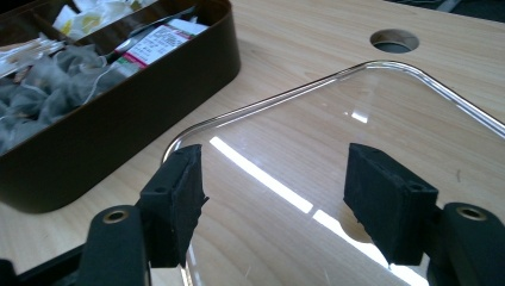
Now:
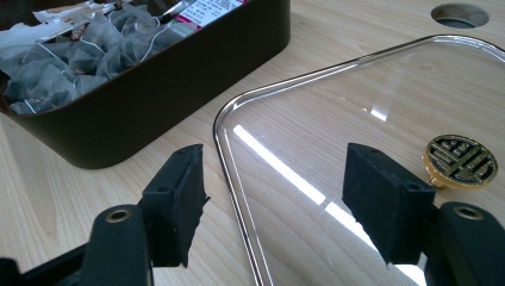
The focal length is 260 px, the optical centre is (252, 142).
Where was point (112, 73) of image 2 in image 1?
[56, 116]
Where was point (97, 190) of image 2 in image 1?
[42, 235]
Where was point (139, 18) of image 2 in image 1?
[85, 58]
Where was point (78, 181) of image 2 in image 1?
[22, 228]
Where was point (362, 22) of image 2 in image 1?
[308, 48]
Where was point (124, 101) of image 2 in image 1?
[65, 146]
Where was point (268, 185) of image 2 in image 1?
[213, 219]
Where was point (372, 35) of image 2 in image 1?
[316, 61]
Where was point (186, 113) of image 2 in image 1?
[136, 149]
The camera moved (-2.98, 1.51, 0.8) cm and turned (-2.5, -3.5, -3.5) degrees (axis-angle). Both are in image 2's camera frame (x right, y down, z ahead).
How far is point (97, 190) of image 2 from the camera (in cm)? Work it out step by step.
Match in image 1: (42, 235)
Lens distortion: small
With the camera's turn undone = (42, 235) rotated by (2.5, 3.5, 3.5) degrees = (65, 207)
Shift in x = 65 − 97 = -32 px
Pixels from centre = 65 − 252 = -187 px
Depth = (focal length × move right − pixels from centre × move ahead) ÷ shift = (260 × (-2.98) − (-187) × 0.8) ÷ (-32) = (-774.8 − (-149.6)) ÷ (-32) = -625.2 ÷ (-32) = 19.5 cm
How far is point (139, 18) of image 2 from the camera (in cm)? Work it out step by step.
Match in image 1: (85, 58)
Lens distortion: small
With the camera's turn undone = (85, 58) rotated by (2.5, 3.5, 3.5) degrees = (110, 39)
Shift in x = 110 − 139 = -29 px
Pixels from centre = 110 − 252 = -142 px
Depth = (focal length × move right − pixels from centre × move ahead) ÷ shift = (260 × (-2.98) − (-142) × 0.8) ÷ (-29) = (-774.8 − (-113.6)) ÷ (-29) = -661.2 ÷ (-29) = 22.8 cm
